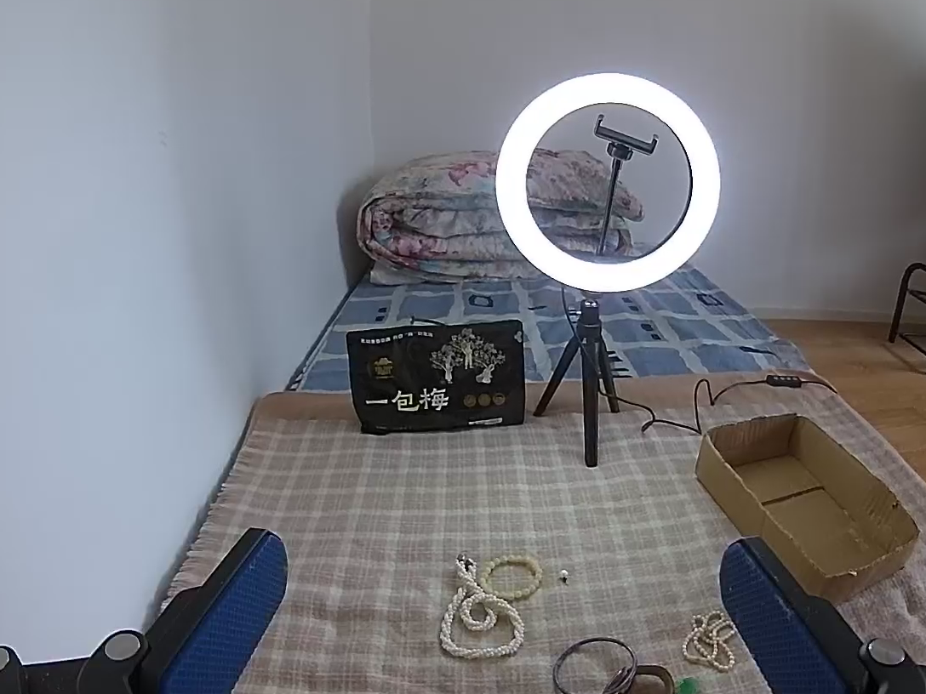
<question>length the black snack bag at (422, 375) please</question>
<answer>0.233 meters</answer>
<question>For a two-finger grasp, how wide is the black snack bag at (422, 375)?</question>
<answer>0.145 meters</answer>
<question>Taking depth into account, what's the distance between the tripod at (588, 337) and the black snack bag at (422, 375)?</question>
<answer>0.224 meters</answer>
